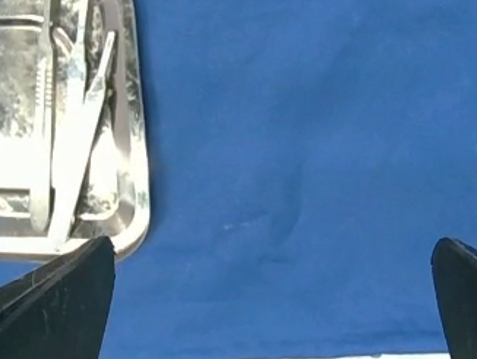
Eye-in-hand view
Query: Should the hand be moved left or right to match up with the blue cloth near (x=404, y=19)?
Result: right
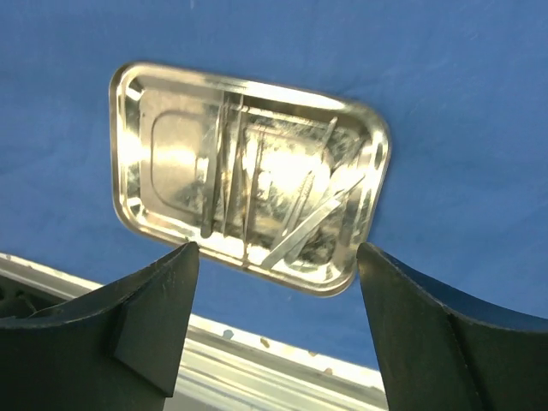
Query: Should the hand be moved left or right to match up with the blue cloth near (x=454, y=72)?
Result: right
